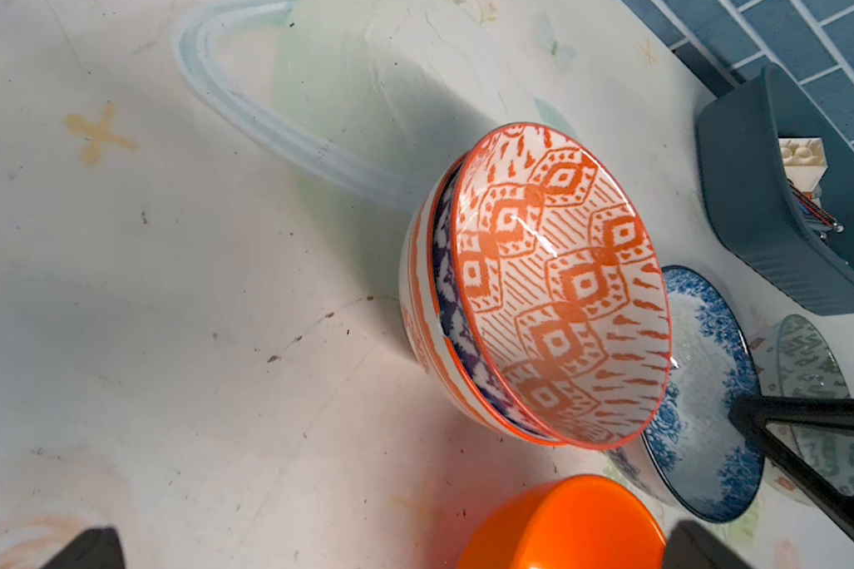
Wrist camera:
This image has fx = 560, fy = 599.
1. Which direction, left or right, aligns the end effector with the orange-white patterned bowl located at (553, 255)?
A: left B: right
B
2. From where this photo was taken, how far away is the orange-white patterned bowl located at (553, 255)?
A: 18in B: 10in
B
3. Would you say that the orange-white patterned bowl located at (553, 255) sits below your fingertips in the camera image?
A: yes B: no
B
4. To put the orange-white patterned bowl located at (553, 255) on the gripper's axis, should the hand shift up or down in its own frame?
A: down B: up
A
